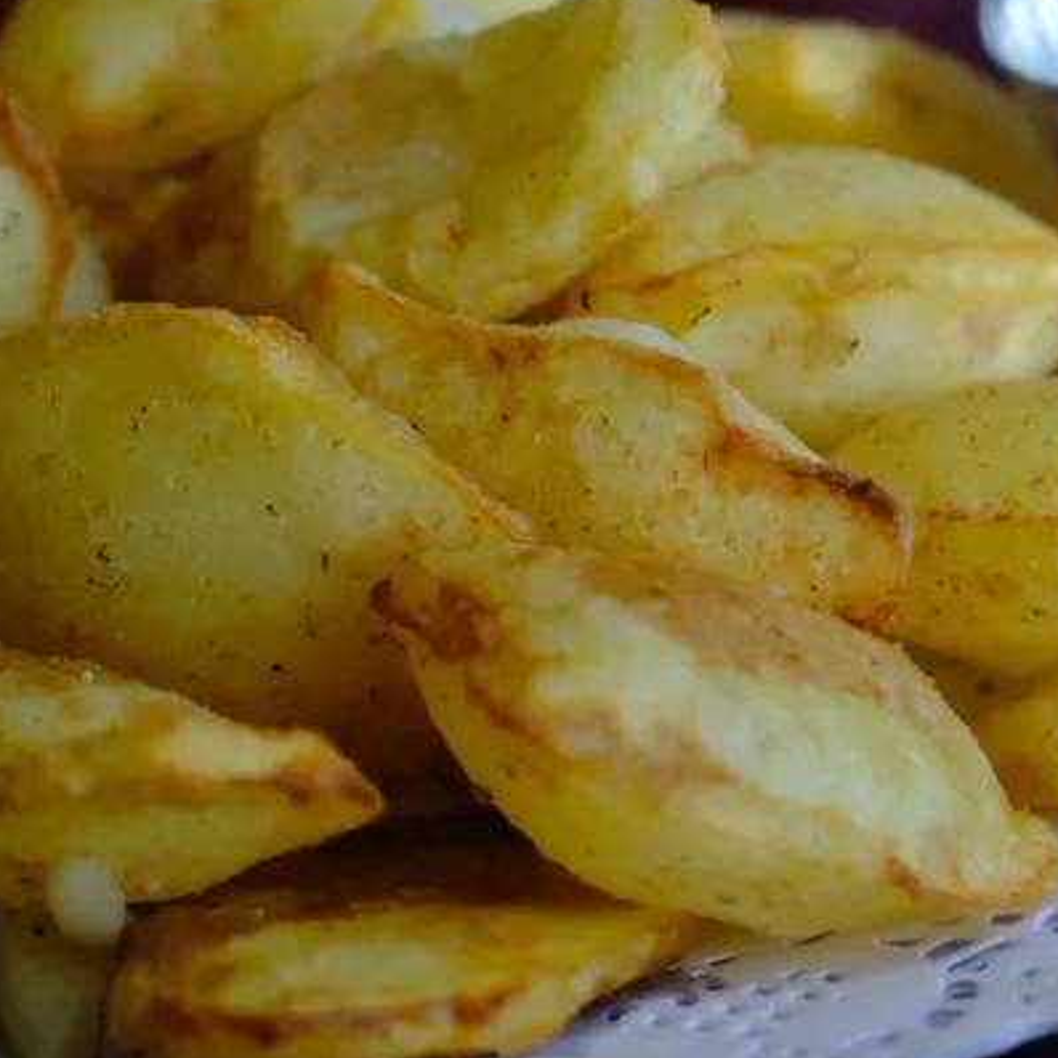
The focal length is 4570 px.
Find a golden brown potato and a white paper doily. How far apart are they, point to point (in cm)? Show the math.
Golden brown potato: at (711, 742), depth ≈ 31.8 cm
White paper doily: at (679, 1016), depth ≈ 32.9 cm
Difference in the image plane ≈ 2.1 cm
Depth difference = 32.9 - 31.8 = 1.1 cm
Total distance = sqrt(difference in the image plane^2 + depth difference^2) = sqrt(2.1^2 + 1.1^2) = 2.4 cm
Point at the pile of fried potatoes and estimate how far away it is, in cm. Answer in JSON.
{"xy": [357, 487], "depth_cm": 34.0}
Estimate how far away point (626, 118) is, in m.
0.37
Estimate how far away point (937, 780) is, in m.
0.33
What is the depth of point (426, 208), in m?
0.38
